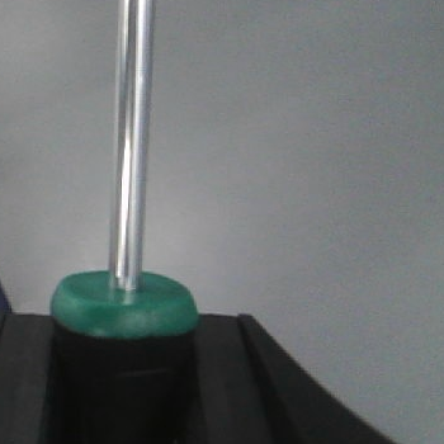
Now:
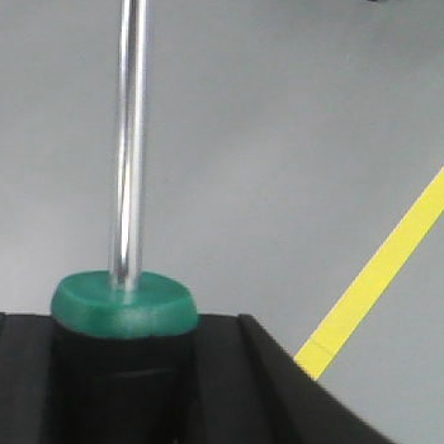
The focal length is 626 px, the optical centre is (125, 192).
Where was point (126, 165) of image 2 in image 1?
moved
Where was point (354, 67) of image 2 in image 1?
out of view
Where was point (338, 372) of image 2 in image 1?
out of view
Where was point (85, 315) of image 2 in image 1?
moved
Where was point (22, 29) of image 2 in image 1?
[304, 15]
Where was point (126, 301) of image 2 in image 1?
moved
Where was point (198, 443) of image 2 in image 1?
on the gripper
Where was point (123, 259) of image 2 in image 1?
moved
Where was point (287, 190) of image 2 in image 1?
out of view
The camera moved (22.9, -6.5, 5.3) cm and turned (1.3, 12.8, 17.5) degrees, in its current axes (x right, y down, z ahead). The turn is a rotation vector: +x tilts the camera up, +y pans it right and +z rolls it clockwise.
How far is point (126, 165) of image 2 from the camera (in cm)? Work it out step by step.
Match in image 1: it moved, so can't triangulate
Depth ≈ 11.0 cm
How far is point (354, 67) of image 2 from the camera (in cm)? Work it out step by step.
Match in image 1: out of view, so can't triangulate
Depth ≈ 161.2 cm
